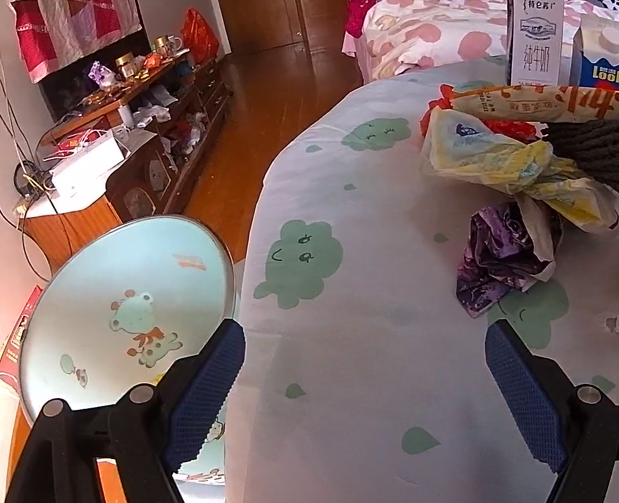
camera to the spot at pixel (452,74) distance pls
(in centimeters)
36.0
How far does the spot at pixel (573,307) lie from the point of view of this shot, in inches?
5.5
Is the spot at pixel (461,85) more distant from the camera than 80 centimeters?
no
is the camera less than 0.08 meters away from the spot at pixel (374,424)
no
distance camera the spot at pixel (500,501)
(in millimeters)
90
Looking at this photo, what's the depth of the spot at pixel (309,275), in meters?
0.191
